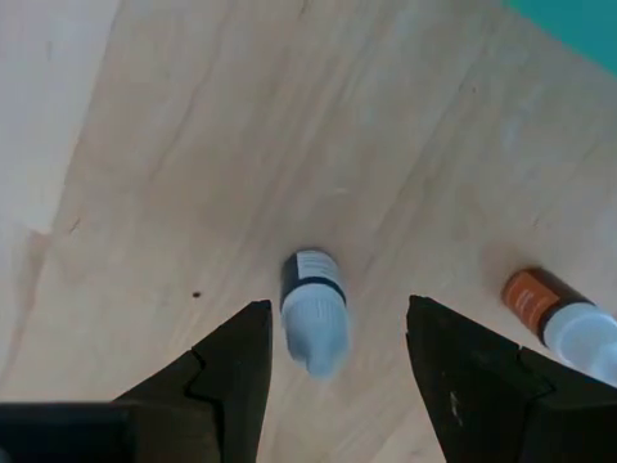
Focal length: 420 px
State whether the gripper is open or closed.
The gripper is open.
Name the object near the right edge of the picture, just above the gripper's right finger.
It is a small bottle with an orange and dark body and a pale cap.
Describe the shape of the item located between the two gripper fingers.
Roughly cylindrical, with a narrower tip
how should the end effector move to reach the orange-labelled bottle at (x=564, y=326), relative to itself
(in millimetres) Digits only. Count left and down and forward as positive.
[-65, 8, 4]
